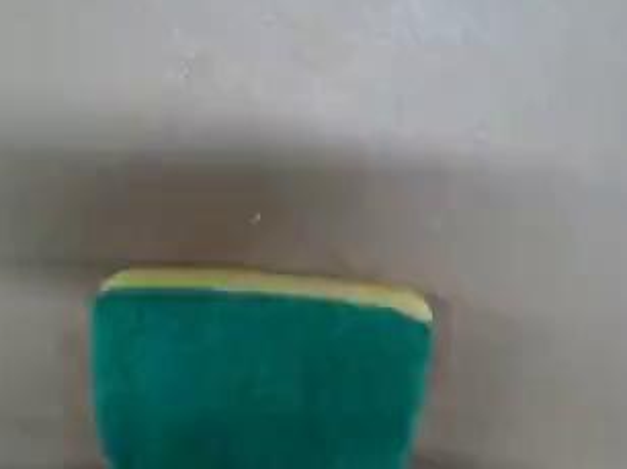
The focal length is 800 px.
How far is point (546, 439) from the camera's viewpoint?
190 millimetres

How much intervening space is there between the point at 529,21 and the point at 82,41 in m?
0.097

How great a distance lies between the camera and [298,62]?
0.175m

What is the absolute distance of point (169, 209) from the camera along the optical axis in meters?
0.179

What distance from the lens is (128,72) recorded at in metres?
0.174

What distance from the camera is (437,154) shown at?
0.587ft

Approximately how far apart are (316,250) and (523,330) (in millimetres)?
52

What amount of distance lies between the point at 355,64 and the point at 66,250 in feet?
0.253

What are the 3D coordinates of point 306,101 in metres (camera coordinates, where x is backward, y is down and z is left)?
(-0.176, -0.029, 0.002)

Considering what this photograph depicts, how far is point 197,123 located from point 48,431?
0.081 m

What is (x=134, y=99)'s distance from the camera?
6.88 inches

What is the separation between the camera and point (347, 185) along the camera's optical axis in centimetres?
17.9

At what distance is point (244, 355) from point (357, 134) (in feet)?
0.182

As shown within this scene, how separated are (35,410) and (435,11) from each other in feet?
0.424

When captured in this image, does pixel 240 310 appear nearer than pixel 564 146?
Yes

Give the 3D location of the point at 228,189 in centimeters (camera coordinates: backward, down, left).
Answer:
(-17.8, -1.0, 1.9)

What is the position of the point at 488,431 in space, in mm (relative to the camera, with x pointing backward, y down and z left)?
(-189, 48, -42)

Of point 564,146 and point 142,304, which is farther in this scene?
point 564,146

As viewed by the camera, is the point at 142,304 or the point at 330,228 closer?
the point at 142,304

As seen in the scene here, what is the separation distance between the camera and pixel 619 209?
0.597 ft

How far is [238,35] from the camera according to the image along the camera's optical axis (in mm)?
174
